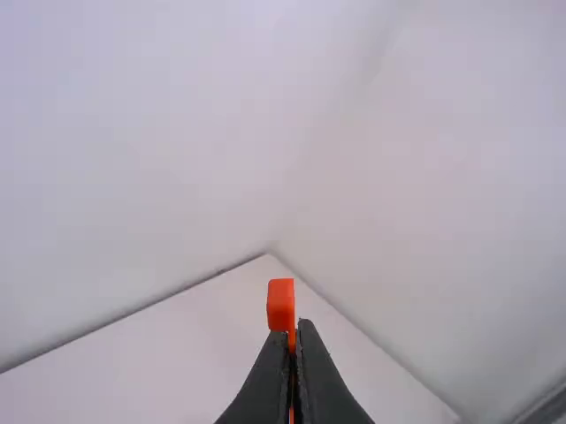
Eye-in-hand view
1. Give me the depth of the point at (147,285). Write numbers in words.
twenty-six inches
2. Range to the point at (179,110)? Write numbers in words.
eighteen inches
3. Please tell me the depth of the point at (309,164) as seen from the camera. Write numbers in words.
thirty-seven inches
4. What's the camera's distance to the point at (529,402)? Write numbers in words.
thirty-two inches
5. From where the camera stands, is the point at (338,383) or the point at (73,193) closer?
the point at (338,383)
